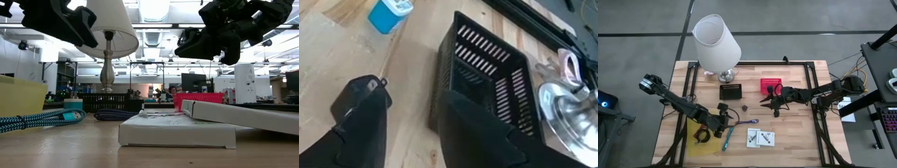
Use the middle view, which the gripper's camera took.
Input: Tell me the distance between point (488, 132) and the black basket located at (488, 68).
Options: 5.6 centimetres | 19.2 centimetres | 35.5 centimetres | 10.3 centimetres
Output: 35.5 centimetres
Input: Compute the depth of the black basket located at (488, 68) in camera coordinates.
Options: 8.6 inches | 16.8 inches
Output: 16.8 inches
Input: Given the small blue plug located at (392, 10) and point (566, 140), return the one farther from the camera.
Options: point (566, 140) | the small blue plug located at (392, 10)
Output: point (566, 140)
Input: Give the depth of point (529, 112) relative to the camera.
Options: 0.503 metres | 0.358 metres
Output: 0.358 metres
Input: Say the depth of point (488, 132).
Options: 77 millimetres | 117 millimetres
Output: 77 millimetres
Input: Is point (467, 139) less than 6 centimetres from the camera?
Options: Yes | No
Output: No
